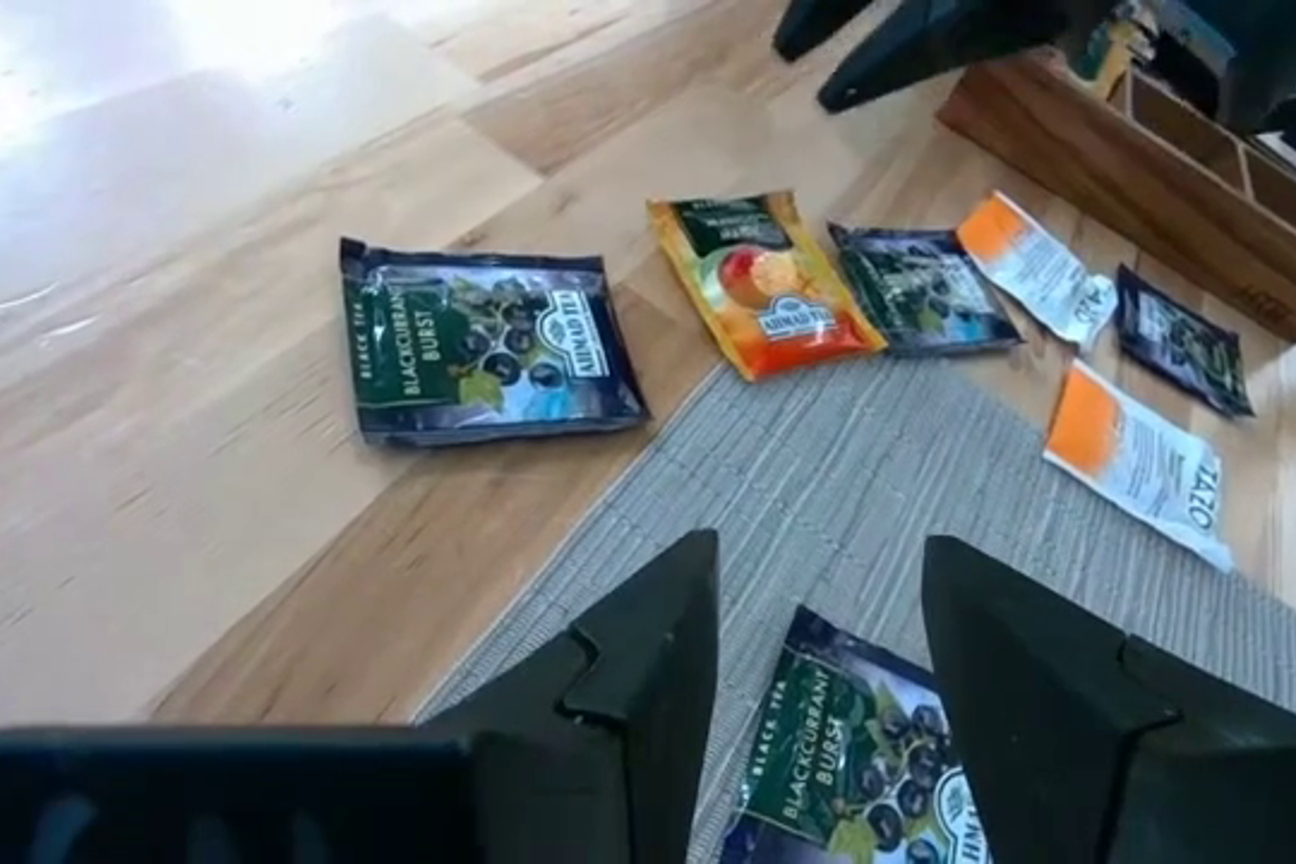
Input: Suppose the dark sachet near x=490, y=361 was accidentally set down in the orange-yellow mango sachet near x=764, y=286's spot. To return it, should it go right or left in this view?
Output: left
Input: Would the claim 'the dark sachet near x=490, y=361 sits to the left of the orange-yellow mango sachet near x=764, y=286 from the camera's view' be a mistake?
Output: no
